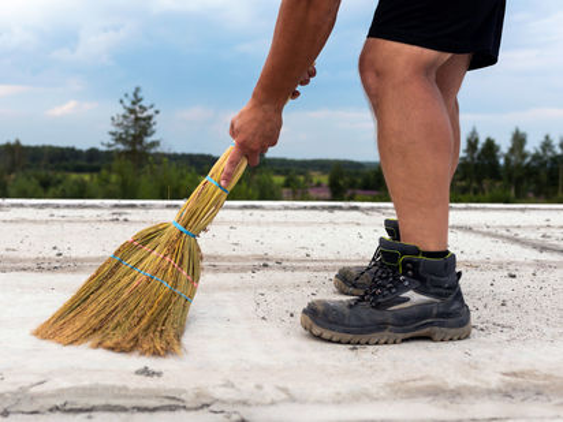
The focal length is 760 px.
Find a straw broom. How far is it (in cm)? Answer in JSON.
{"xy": [145, 283], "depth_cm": 142.5}
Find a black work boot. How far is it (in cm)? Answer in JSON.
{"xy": [396, 302], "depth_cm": 140.6}
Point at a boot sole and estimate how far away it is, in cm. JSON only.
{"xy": [386, 335], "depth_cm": 138.0}
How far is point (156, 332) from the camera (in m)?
1.341
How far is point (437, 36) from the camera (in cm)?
137.0
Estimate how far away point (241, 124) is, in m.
1.422
